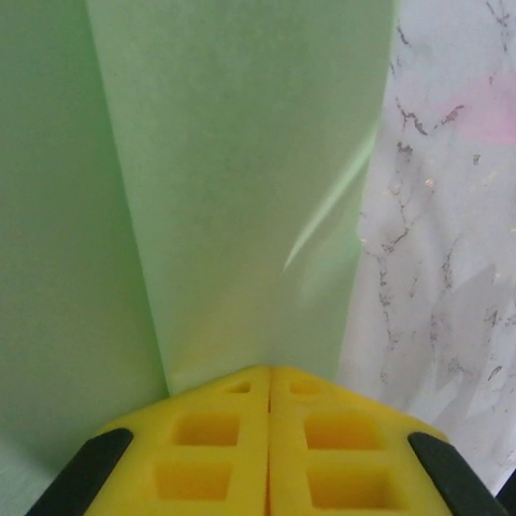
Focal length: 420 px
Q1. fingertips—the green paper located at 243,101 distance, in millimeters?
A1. Roughly 61 millimeters.

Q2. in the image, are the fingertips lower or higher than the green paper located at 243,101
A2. Lower.

